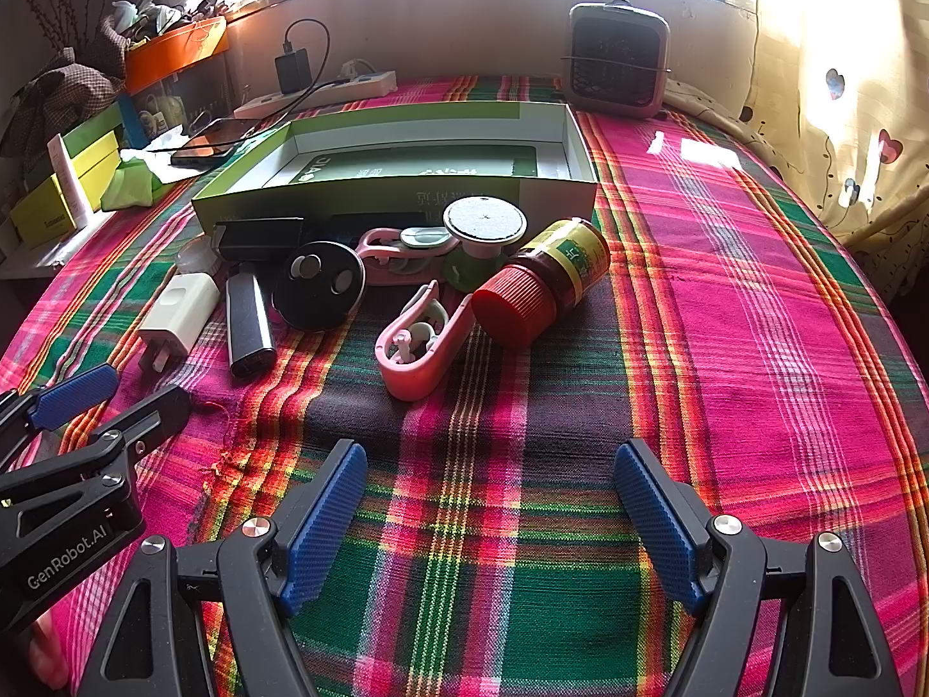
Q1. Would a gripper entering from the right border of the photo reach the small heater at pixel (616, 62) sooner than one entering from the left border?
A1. Yes.

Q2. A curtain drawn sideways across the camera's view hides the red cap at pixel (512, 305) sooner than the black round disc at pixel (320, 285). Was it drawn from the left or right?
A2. Right.

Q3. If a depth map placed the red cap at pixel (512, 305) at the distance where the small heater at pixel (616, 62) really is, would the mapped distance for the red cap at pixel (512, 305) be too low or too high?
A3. Too high.

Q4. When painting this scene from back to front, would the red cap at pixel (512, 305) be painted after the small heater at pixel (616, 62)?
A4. Yes.

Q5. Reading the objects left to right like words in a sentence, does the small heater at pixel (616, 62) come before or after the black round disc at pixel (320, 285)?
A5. After.

